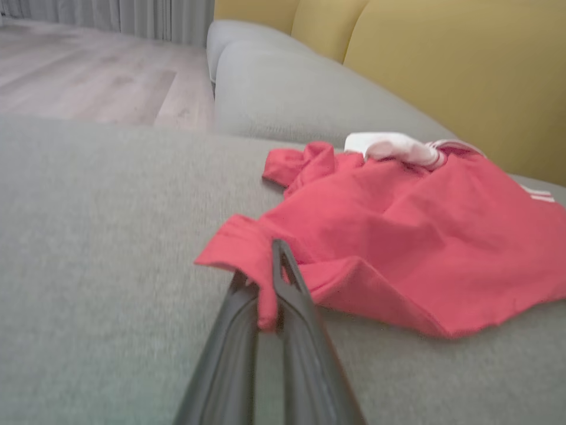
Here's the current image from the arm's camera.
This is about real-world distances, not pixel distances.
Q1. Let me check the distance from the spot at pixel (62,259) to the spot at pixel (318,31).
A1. 201.8 centimetres

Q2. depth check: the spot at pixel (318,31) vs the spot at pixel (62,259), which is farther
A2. the spot at pixel (318,31)

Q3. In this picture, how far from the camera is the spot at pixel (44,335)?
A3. 10.8 centimetres

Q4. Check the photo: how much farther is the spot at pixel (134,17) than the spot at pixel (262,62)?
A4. 193.0 centimetres

